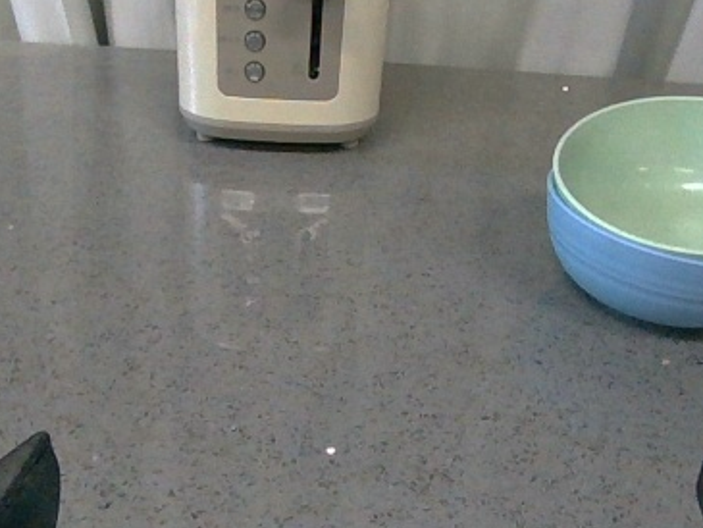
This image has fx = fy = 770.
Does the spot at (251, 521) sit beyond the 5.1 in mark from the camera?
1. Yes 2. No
1
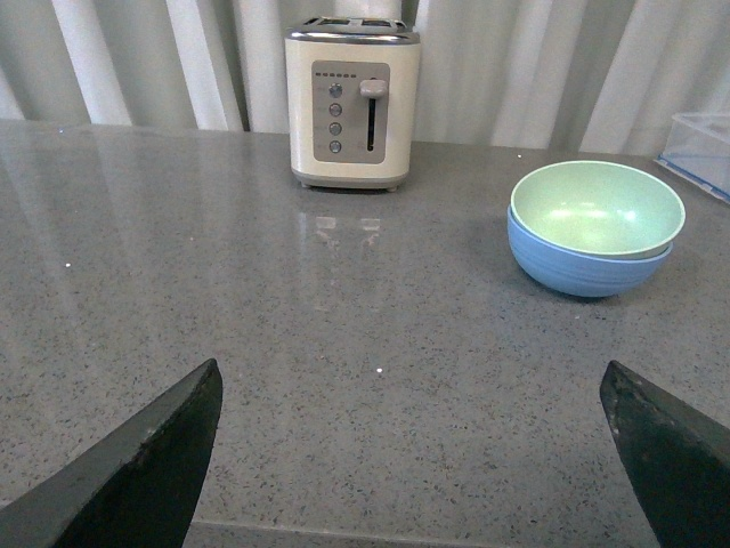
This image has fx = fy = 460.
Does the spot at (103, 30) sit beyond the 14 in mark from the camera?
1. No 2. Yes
2
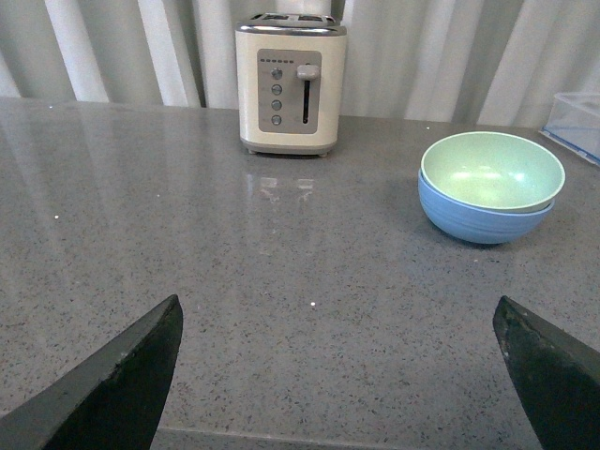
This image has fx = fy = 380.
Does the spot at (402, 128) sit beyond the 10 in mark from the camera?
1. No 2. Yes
2
